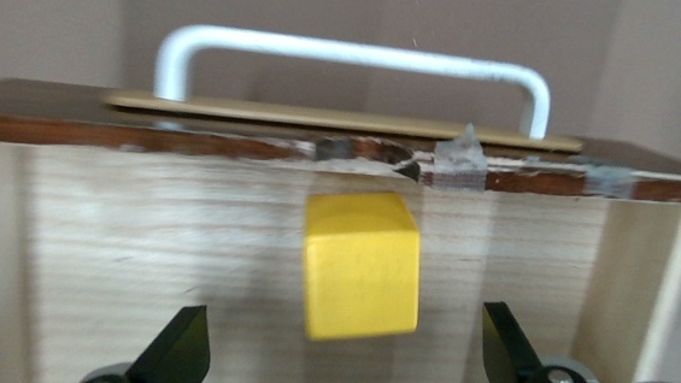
Would moving the gripper 0.09 m in its pointing direction leave it still before the handle?
Answer: no
For alignment with the handle, how should the TCP move sideways and vertically in the tool frame? Report lengths in metres.
Answer: right 0.00 m; up 0.09 m
Under 0.0099 m from my fingertips to the block?
Answer: no
